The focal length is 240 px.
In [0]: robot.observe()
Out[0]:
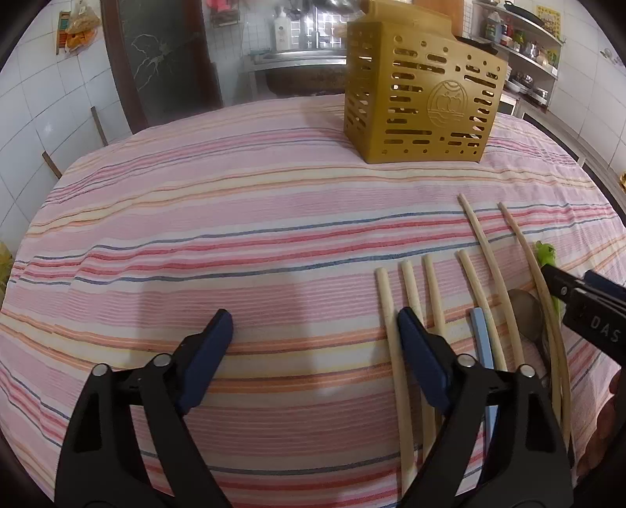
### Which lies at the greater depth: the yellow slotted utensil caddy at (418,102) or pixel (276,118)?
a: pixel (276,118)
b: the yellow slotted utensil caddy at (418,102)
a

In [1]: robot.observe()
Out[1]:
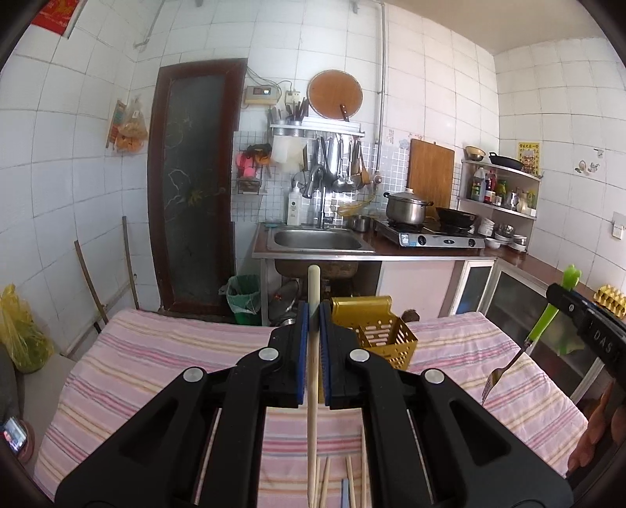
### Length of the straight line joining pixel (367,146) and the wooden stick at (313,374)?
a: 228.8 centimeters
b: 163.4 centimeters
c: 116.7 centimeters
b

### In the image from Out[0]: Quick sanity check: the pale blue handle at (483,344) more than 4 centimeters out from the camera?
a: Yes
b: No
a

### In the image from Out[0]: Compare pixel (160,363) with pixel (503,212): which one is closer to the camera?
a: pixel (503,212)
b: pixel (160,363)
b

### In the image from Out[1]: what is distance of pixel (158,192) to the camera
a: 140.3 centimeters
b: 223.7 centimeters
a

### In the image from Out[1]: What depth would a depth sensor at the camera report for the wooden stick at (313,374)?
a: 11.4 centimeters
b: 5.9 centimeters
a

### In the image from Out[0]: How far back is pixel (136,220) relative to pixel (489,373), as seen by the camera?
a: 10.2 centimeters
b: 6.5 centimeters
a

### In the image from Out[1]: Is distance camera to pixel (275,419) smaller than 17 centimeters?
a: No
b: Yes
a

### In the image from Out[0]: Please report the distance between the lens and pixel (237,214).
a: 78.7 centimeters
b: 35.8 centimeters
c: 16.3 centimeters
c

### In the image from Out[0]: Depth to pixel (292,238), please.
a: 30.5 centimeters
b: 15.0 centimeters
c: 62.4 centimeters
b

